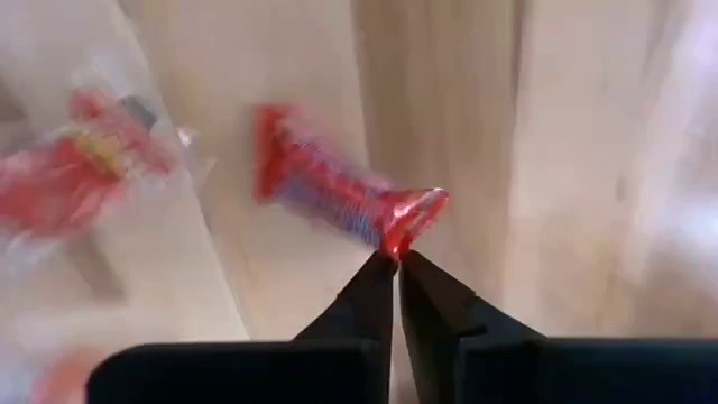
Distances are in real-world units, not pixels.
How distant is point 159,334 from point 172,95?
0.094 m

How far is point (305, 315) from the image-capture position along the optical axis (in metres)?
0.139

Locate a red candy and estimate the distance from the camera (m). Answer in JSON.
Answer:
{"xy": [336, 184], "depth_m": 0.107}

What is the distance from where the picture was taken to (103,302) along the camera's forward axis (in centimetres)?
13.2

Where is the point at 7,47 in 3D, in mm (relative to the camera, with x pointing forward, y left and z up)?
(94, 93, 40)

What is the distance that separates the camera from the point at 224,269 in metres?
0.128

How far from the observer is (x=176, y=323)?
13.9cm

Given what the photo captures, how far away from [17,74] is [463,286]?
0.416ft

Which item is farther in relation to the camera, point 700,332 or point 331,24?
point 700,332

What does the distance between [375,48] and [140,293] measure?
117 mm

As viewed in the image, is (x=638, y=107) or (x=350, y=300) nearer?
(x=350, y=300)

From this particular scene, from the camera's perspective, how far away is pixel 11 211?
0.113 metres

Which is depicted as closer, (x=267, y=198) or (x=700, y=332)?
(x=267, y=198)

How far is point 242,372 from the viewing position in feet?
0.115

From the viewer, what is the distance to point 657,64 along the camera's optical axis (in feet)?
0.336

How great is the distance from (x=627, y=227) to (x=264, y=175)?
125mm

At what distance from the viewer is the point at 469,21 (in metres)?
0.096

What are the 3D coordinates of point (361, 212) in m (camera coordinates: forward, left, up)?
(0.108, 0.001, -0.003)
